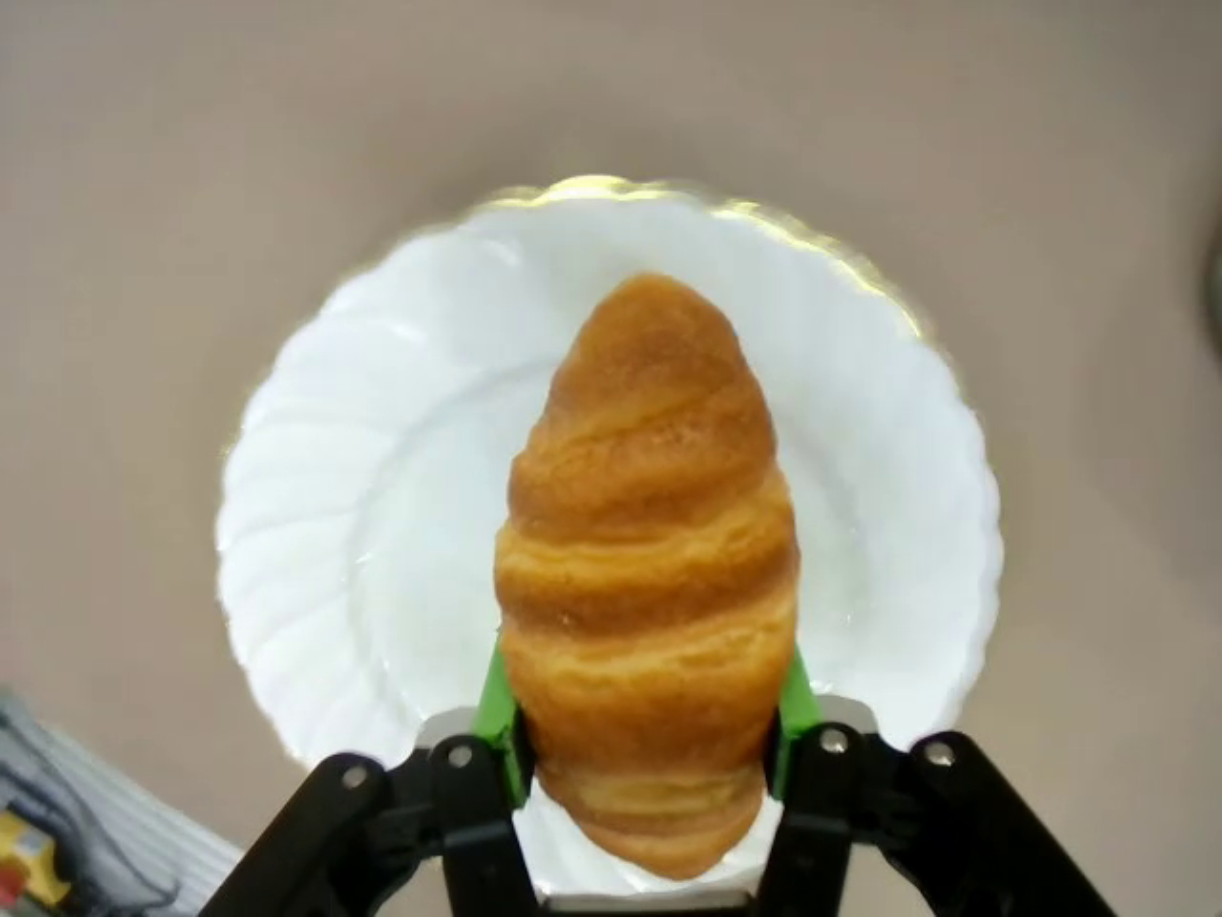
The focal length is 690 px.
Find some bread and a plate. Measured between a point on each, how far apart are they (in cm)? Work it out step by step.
Bread: pixel (648, 575), depth ≈ 10.3 cm
Plate: pixel (344, 554), depth ≈ 17.8 cm
Offset across the image ≈ 7.9 cm
Depth offset = 17.8 - 10.3 = 7.5 cm
Distance = √(offset across the image² + depth offset²) = √(7.9² + 7.5²) = 10.9 cm
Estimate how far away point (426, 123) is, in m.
0.149
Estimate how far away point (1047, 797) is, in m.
0.222
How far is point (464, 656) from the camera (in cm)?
19.1
